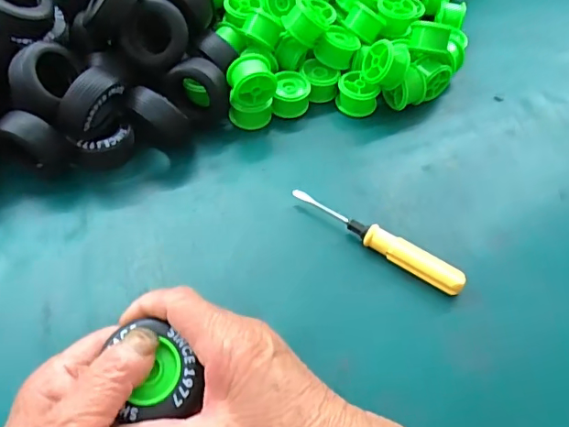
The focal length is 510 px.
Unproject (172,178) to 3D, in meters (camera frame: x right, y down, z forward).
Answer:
(-0.082, -0.026, 0.374)

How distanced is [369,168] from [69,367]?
246 mm

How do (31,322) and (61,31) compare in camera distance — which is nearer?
(31,322)

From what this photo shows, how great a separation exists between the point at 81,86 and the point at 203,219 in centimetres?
11.7

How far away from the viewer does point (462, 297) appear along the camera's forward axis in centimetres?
33.0

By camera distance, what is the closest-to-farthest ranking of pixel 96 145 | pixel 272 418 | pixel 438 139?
pixel 272 418 → pixel 96 145 → pixel 438 139

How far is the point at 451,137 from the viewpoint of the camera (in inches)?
16.16

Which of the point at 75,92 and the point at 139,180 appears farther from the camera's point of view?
the point at 139,180

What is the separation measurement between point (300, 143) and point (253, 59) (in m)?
0.072

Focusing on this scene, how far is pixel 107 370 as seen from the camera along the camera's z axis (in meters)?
0.218

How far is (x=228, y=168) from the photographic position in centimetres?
37.9

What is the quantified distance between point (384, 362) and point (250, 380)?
12.0 cm

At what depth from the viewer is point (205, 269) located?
12.98 inches

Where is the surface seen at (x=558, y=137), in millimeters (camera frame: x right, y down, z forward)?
(220, -61, 416)

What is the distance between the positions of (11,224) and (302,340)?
8.26 inches

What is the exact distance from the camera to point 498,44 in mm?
487

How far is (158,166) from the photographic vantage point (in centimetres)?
38.1

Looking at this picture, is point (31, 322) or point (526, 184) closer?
point (31, 322)

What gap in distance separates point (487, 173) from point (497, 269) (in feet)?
0.275

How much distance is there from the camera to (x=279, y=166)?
0.381 meters

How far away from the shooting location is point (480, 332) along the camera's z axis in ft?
1.040

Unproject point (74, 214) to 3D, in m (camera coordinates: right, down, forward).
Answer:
(-0.143, 0.001, 0.348)

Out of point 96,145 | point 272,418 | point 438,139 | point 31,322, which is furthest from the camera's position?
point 438,139
